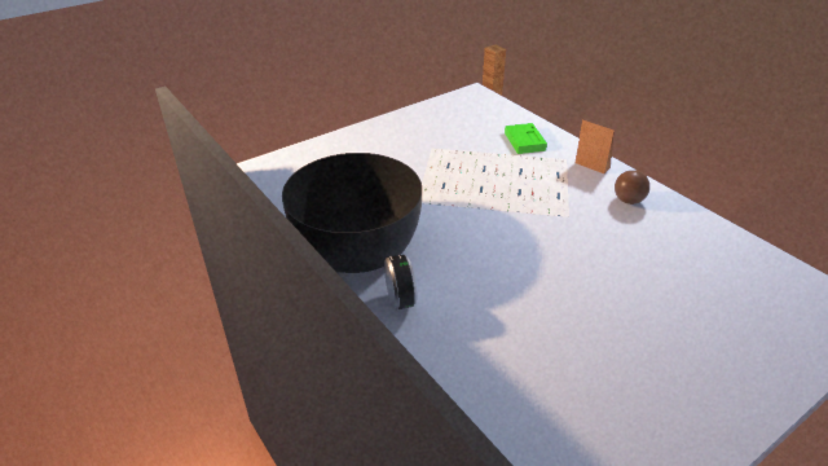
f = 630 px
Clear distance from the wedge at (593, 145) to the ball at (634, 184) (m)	0.067 meters
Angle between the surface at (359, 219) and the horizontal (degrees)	0°
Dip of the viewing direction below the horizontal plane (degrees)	39°
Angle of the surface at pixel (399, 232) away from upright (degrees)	5°
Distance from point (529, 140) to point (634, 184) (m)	0.281 meters
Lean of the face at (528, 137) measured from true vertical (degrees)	86°
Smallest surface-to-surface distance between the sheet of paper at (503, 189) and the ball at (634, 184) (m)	0.088 meters
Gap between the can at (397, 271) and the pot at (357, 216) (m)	0.025 meters
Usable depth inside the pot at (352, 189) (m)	0.107 meters
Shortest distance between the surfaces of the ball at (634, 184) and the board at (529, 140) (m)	0.199 meters
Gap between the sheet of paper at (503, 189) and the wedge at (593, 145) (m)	0.016 meters
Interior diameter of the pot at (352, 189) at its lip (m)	0.240 meters
